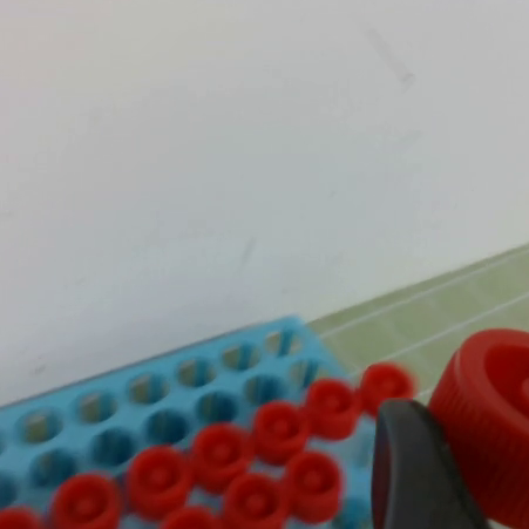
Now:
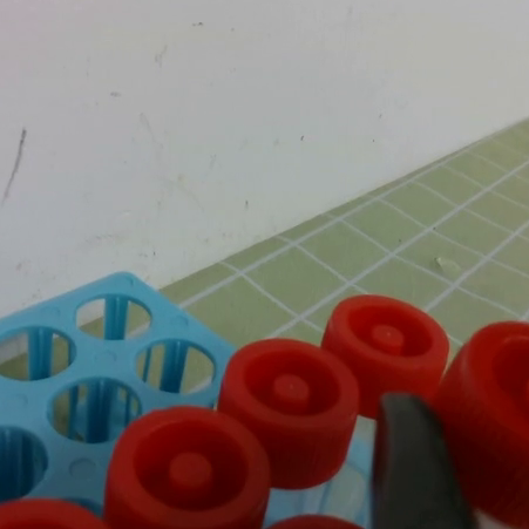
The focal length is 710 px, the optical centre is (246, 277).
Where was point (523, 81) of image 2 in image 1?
out of view
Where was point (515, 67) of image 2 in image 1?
out of view
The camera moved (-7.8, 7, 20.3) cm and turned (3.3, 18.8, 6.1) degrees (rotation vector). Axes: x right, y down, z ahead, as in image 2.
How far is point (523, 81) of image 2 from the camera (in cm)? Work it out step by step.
Match in image 1: out of view, so can't triangulate
Estimated depth ≈ 56.4 cm
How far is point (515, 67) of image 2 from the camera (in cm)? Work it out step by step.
Match in image 1: out of view, so can't triangulate
Estimated depth ≈ 53.8 cm
